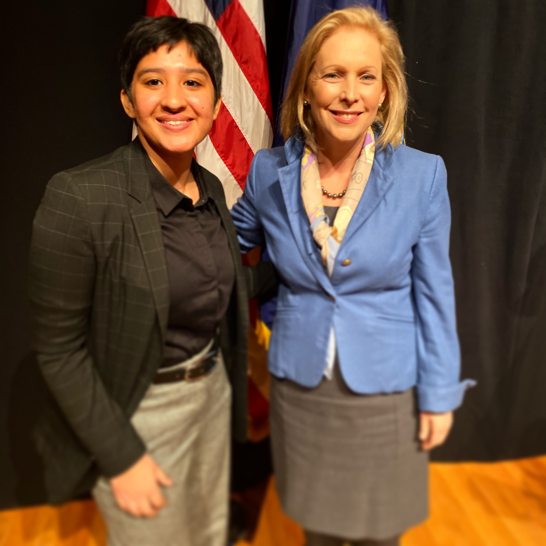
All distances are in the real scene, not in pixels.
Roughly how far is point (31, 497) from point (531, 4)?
8.05ft

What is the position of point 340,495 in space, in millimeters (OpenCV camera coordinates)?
(180, 590, 1098)

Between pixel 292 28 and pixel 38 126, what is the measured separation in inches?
32.3

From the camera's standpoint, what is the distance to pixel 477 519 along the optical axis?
1.42m

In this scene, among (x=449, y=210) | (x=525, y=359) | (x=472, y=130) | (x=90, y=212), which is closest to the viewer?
(x=90, y=212)

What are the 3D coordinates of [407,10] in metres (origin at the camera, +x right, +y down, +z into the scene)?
(0.43, -0.84, 1.33)

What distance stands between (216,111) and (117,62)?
0.48m

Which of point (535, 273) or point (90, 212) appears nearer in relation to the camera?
point (90, 212)

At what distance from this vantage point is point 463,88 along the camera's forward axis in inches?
51.8

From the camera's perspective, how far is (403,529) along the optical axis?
1.11 metres

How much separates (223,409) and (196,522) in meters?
0.31

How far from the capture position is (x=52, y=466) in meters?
0.97

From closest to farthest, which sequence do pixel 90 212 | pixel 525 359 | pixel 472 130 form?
pixel 90 212 → pixel 472 130 → pixel 525 359

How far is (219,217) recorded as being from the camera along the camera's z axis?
109cm

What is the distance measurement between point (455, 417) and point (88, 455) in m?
1.47

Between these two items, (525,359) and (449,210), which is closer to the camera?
(449,210)

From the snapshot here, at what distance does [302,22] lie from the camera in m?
1.27

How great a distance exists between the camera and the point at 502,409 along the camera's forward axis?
5.83ft

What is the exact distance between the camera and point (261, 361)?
1.49m

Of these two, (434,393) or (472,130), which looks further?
(472,130)

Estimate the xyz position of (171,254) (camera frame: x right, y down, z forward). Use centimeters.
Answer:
(-23, -4, 94)

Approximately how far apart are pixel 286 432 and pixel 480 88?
120 centimetres

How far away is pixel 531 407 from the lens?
179 cm
